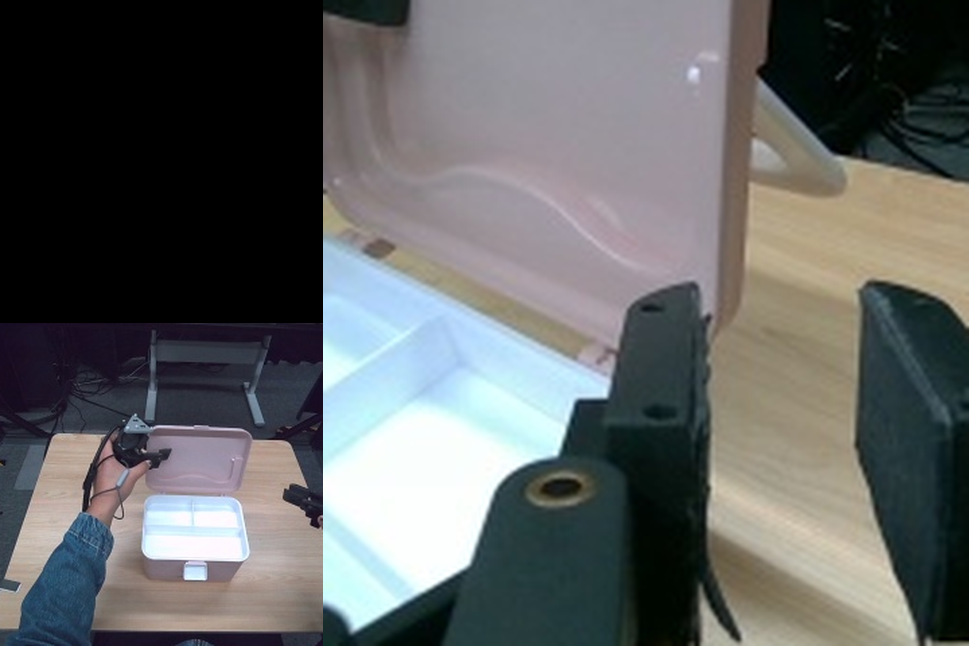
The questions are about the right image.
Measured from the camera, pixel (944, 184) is 53 cm away.
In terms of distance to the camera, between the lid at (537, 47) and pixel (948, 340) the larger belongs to the lid at (537, 47).
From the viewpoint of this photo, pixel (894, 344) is 9 cm away.
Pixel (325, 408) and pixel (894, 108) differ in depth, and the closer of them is pixel (325, 408).
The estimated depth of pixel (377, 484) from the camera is 27 cm.
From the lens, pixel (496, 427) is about 27 cm away.
